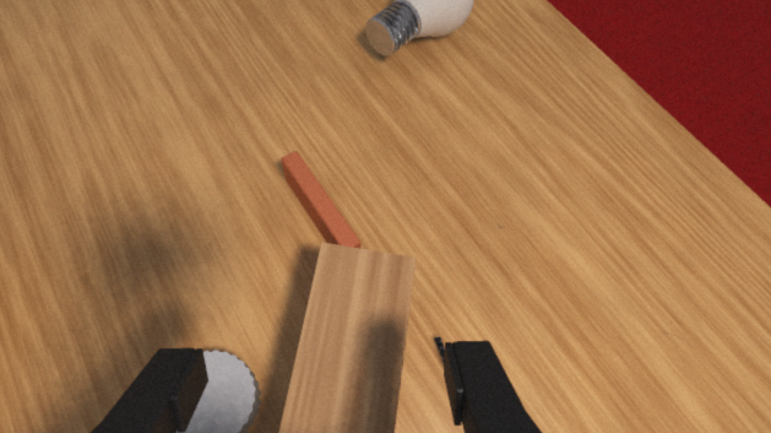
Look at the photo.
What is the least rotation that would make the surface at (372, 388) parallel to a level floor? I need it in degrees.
0 degrees
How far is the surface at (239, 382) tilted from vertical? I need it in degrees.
90 degrees
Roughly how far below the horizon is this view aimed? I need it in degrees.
63 degrees
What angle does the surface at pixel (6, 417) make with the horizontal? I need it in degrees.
0 degrees
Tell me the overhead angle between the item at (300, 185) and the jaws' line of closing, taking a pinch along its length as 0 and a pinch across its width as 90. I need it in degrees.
58 degrees
